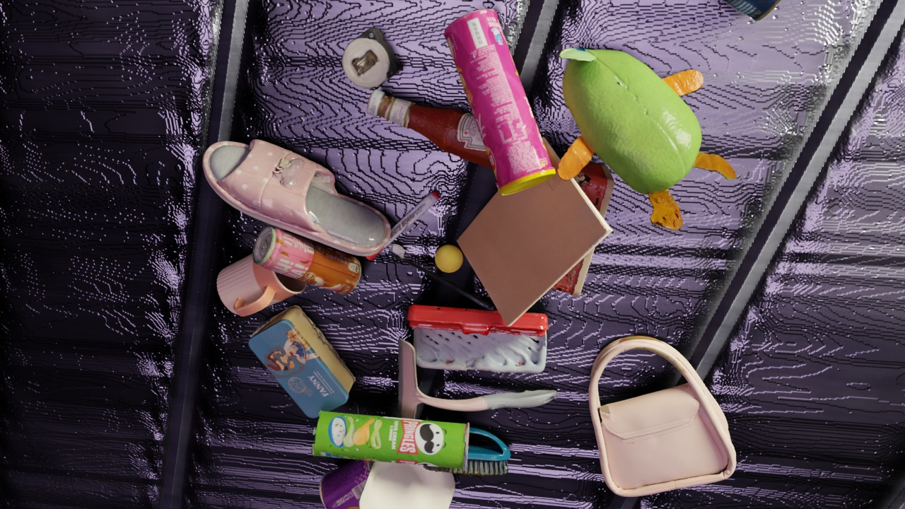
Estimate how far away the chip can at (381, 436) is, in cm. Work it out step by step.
Edges: (315, 433), (468, 447)
True span across the line of sight ≈ 23.7 cm
Span in pixels = sqrt((468 - 315)^2 + (447 - 433)^2) = 154 px
Focal length ≈ 650 px
Distance from the camera = focal length * true span / span in pixels = 650 * 23.7 / 154 = 100.0 cm
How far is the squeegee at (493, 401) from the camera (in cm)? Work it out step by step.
Edges: (399, 342), (556, 395)
True span across the line of sight ≈ 25.5 cm
Span in pixels = sqrt((556 - 399)^2 + (395 - 342)^2) = 166 px
Distance from the camera = focal length * true span / span in pixels = 650 * 25.5 / 166 = 99.8 cm
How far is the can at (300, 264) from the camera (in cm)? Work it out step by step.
Edges: (254, 242), (359, 281)
True span across the line of sight ≈ 15.7 cm
Span in pixels = sqrt((359 - 254)^2 + (281 - 242)^2) = 112 px
Distance from the camera = focal length * true span / span in pixels = 650 * 15.7 / 112 = 91.1 cm
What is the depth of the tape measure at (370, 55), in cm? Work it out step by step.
Edges: (346, 75), (389, 44)
True span across the line of sight ≈ 6.9 cm
Span in pixels = sqrt((389 - 346)^2 + (75 - 44)^2) = 53 px
Distance from the camera = focal length * true span / span in pixels = 650 * 6.9 / 53 = 84.6 cm
